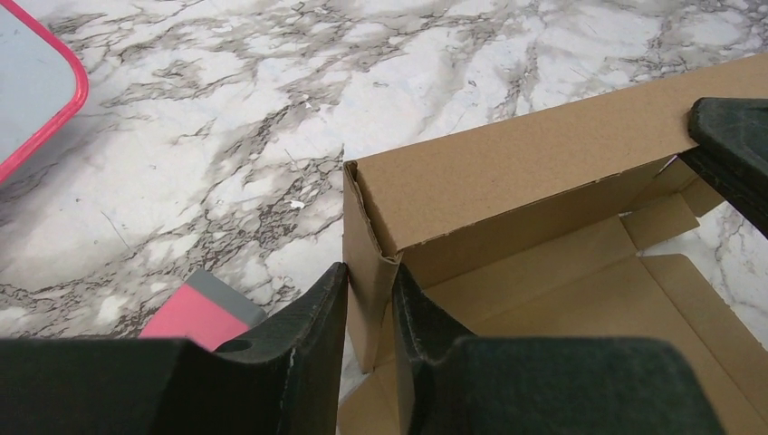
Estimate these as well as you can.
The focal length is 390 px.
The box at (518, 206) appears at a camera distance of 10.7 centimetres.
Taken left-right from the claw, the box at (518, 206) is located 4.3 centimetres right.
